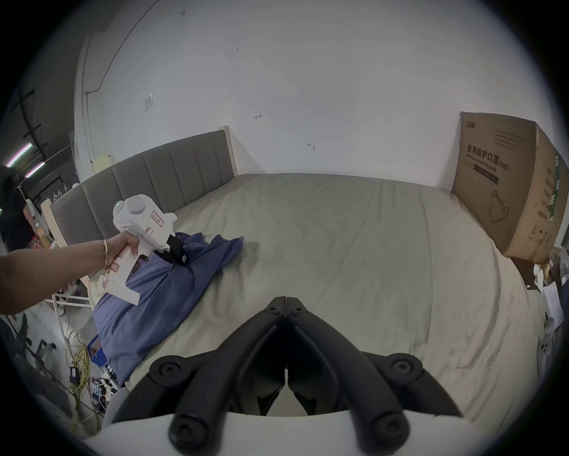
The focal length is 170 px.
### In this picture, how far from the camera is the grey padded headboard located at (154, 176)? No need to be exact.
The grey padded headboard located at (154, 176) sits about 63 cm away.

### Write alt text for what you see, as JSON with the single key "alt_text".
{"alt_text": "Wrist-camera view over a bed with a plain sheet, with a black gripper in front, a hand holding a white device over blue fabric on the left, and a cardboard box on the right."}

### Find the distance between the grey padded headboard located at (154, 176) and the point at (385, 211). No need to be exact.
They're about 100 cm apart.

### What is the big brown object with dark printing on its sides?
It is a cardboard box.

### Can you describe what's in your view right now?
Your black gripper points toward a bed with a greyish-green sheet and a grey headboard, while a person's hand at the left holds a white device over a piece of blue fabric and a cardboard box stands at the right.

